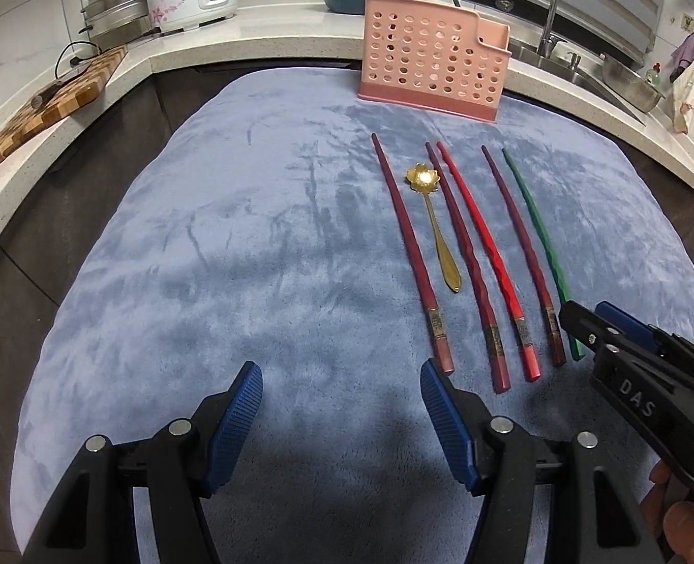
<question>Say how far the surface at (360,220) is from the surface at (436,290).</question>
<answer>The straight-line distance between the surface at (360,220) and the surface at (436,290) is 7.4 centimetres.</answer>
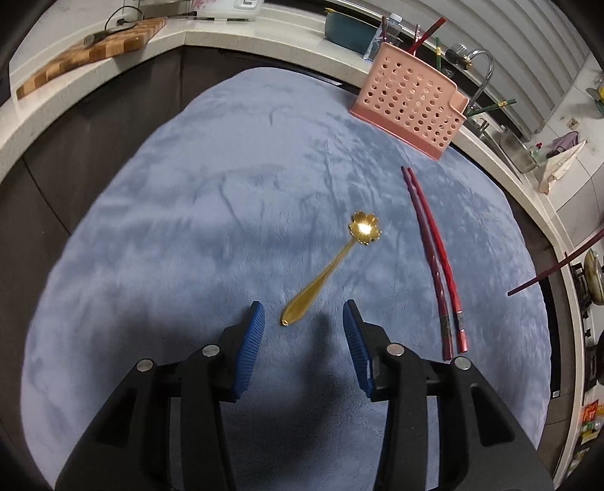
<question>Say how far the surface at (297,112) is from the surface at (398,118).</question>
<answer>The straight-line distance between the surface at (297,112) and the surface at (398,118) is 17.7 centimetres.</answer>
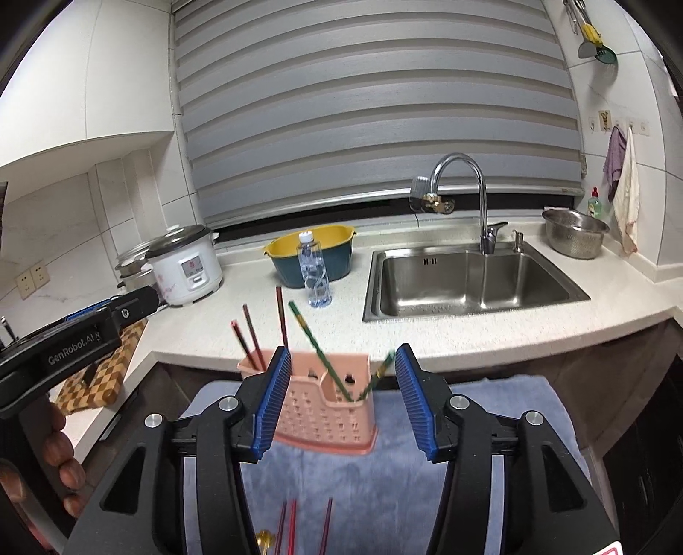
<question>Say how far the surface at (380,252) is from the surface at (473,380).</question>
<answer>The straight-line distance between the surface at (380,252) and the surface at (473,380) is 56.6 centimetres.</answer>
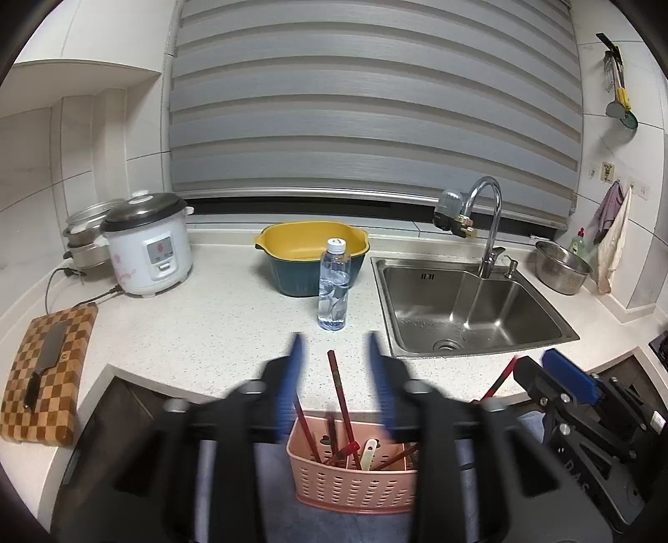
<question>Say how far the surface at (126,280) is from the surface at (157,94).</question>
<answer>The straight-line distance between the surface at (126,280) and the surface at (157,94) is 66.6 centimetres.</answer>
